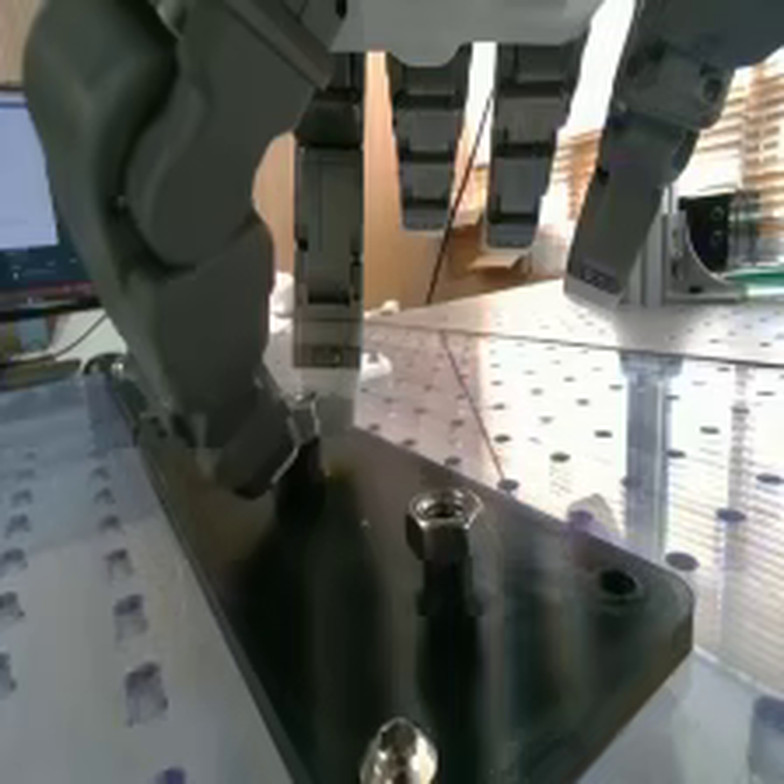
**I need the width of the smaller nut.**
1.1cm.

